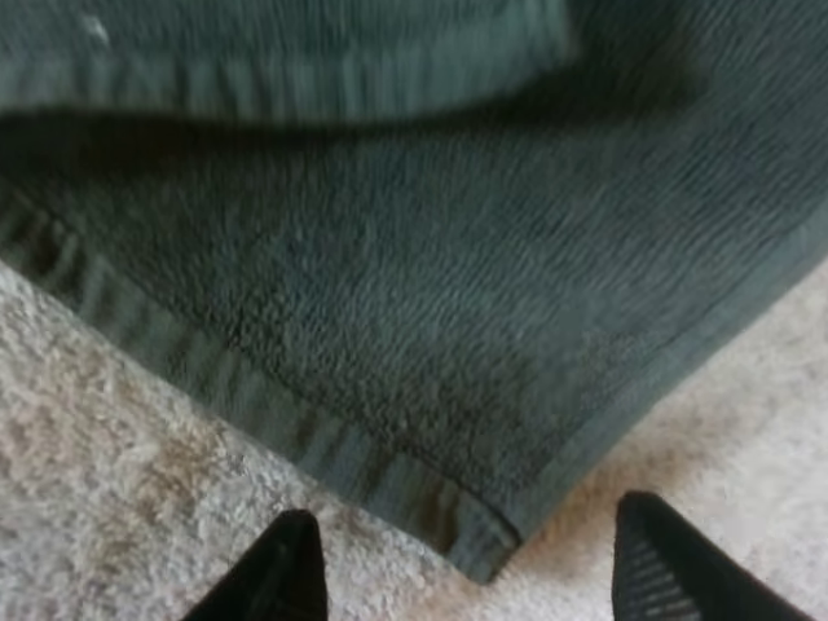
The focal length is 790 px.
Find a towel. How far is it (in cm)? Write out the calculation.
Pixel: (390, 298)
Edges: (45, 291), (785, 291)
Size in the image = 785 - 45 = 740 px
Real size ≈ 14.8 cm
Distance = focal length × real size / size in the image = 790 × 14.8 / 740 = 15.8 cm
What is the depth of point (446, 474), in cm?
16.4
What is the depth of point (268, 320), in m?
0.16
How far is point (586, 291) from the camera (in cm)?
16.1
